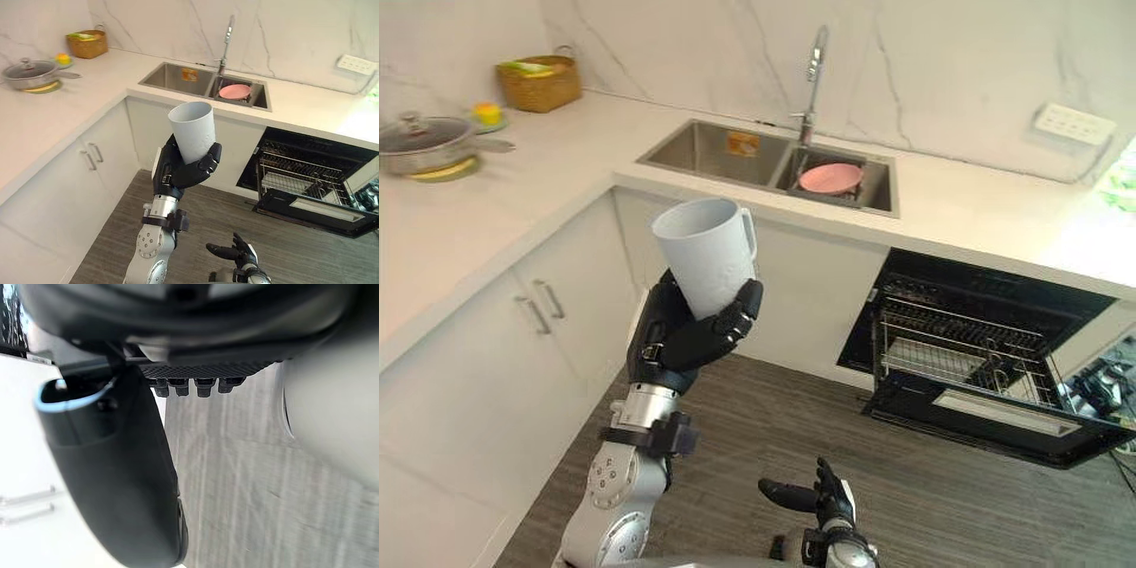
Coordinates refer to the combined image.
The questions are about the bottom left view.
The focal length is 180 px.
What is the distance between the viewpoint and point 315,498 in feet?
1.819

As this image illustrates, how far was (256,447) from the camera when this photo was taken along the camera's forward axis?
0.665m

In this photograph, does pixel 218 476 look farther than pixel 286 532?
Yes

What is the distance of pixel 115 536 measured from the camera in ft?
0.203

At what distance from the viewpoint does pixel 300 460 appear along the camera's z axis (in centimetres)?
57.8

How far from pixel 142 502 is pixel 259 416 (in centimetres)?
65.7

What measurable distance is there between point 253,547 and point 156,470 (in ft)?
2.620

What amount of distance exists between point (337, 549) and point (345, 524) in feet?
0.271

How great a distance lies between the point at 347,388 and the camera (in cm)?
8.8

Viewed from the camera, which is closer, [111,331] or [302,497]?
[111,331]

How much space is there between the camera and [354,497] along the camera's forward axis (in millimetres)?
493

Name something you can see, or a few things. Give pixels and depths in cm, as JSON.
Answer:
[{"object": "grey plank floor", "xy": [237, 486], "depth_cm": 71.5}]

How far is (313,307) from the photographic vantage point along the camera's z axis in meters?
0.047

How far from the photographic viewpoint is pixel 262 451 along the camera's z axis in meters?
0.651

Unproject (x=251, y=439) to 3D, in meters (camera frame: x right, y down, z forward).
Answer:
(0.226, 0.044, 0.675)

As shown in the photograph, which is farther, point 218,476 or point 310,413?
point 218,476

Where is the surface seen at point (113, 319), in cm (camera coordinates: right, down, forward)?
(-1.9, -2.7, 4.4)
